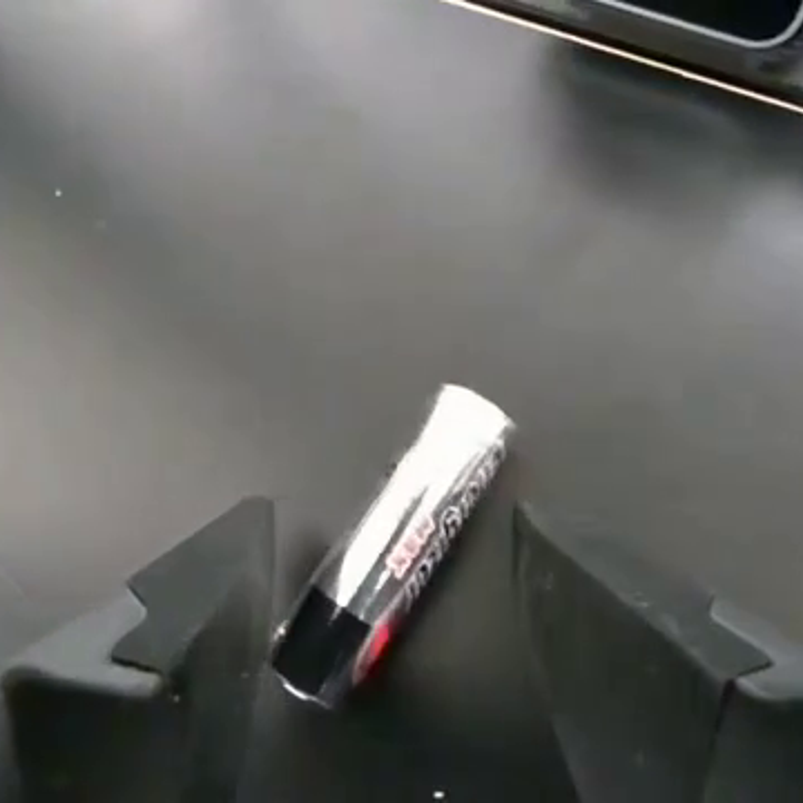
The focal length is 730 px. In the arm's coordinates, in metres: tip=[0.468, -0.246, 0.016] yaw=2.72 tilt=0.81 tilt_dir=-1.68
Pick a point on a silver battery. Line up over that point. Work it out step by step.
Silver battery: pixel (407, 543)
Spot straight below the gripper: (399, 535)
Gap right in the image: about 0.003 m
Gap up in the image: about -0.003 m
Image right, in the arm's axes = (cos(yaw), sin(yaw)) = (cos(2.72), sin(2.72)) = (-0.912, 0.409)
Image up, in the arm's axes = (-sin(yaw), cos(yaw)) = (-0.409, -0.912)
Move = gap right * image right + gap up * image up = 0.003 * (-0.912, 0.409) + (-0.003) * (-0.409, -0.912) = (-0.002, 0.004) m
Goal = tip + move = (0.468, -0.246) + (-0.002, 0.004) = (0.466, -0.242) m
Distance to move = sqrt((-0.002)^2 + 0.004^2) = 0.004 m
Lined up to begin with (within 0.02 m)? 0.004 < 0.02, so yes
